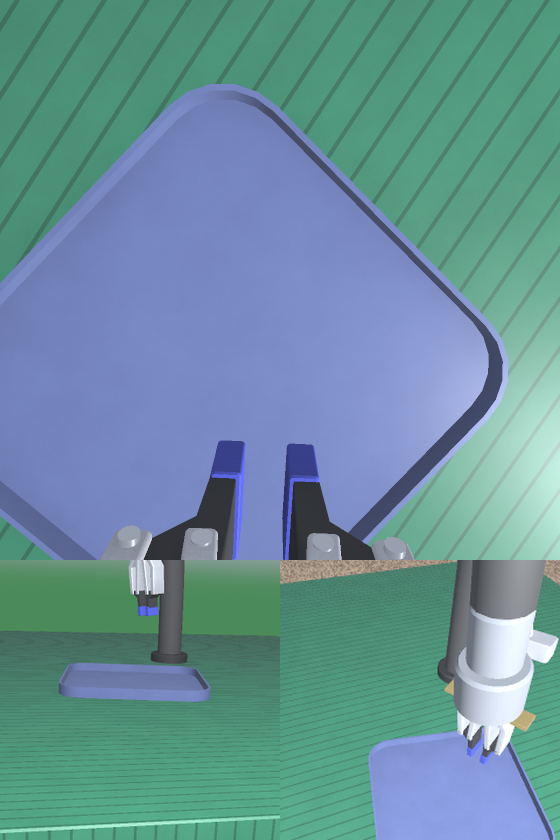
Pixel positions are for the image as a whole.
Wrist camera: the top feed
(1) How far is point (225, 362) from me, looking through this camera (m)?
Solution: The depth is 0.267 meters.
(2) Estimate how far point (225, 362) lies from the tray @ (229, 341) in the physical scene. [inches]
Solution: Best guess: 0.5 inches.
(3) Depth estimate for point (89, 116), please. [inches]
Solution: It's about 10.0 inches away.
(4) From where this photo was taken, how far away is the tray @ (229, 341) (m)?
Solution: Close to 0.266 meters.
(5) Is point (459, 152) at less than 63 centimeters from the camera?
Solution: Yes.
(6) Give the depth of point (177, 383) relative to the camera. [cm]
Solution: Approximately 26.6 centimeters.
